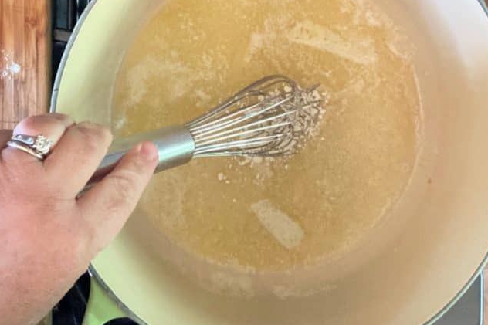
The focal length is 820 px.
**Of the whisk near (237, 126) and the silver ring near (32, 144), is the latter farther from the camera? Return a boolean.**
false

**how far the silver ring near (32, 144) from the whisk near (237, 126)**
180 mm

**If you measured straight from the surface at (422, 190) to the surface at (137, 36) with a ruler, what would you get?**
238 mm

**How far apart are the surface at (258, 43) and the surface at (417, 7) in real space, point to point?**
116 mm

**In this picture, how far from the camera is the surface at (137, 36)?**
581 mm

**I want to know how far the surface at (422, 190) is from the camera.**
607 mm

